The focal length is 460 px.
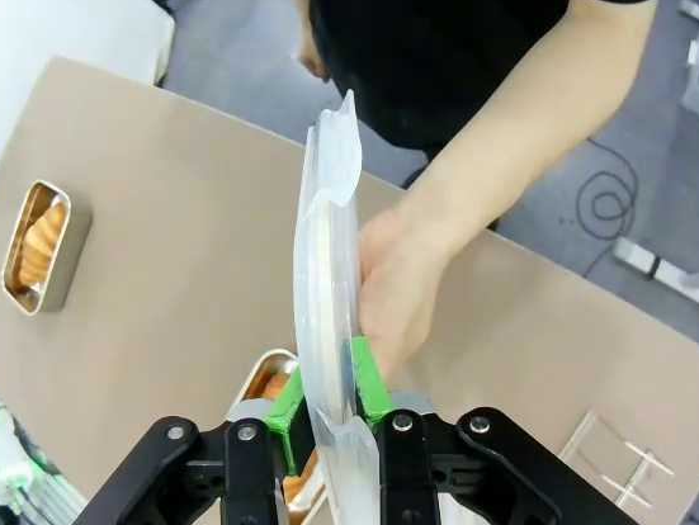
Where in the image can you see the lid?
(333, 275)

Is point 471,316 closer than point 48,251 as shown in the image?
Yes

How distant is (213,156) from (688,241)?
52.25 inches

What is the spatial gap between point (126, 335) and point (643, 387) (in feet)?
2.025

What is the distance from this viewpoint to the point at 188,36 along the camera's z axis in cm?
168.9

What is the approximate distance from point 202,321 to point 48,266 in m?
0.286

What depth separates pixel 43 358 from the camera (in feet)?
1.973

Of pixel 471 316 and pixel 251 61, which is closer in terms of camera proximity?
pixel 471 316

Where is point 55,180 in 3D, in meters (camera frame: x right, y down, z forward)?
(-0.475, -0.134, 0.634)

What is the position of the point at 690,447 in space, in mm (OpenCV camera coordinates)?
(361, 193, 364)

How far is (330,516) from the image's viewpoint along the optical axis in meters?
0.458

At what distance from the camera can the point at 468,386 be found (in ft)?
1.444

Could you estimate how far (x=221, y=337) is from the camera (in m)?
0.518

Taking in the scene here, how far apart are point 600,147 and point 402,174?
62.3cm

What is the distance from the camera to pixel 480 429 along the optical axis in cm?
10.3

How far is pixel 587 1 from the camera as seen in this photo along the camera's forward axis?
0.292 m

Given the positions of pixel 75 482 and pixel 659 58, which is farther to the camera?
pixel 659 58

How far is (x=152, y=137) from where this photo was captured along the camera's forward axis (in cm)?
58.1
